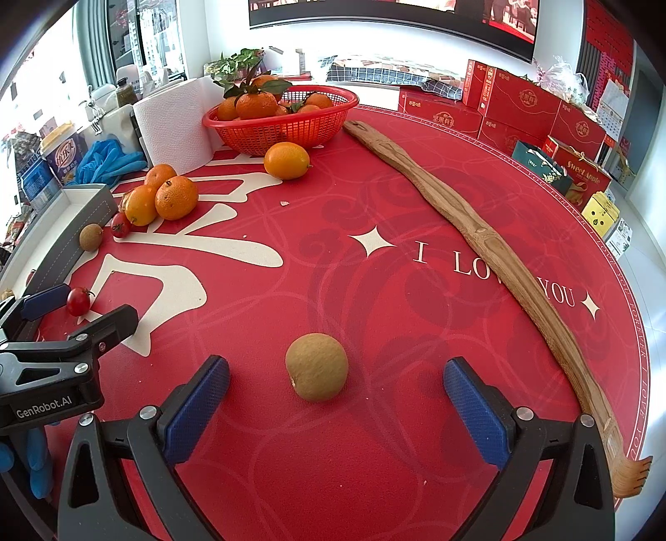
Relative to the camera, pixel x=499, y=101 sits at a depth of 791mm.
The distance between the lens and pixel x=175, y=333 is 121mm.
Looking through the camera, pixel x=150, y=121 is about 165mm away.
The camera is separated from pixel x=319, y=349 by 96mm.
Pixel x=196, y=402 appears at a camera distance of 75mm.
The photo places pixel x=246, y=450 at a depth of 90mm.
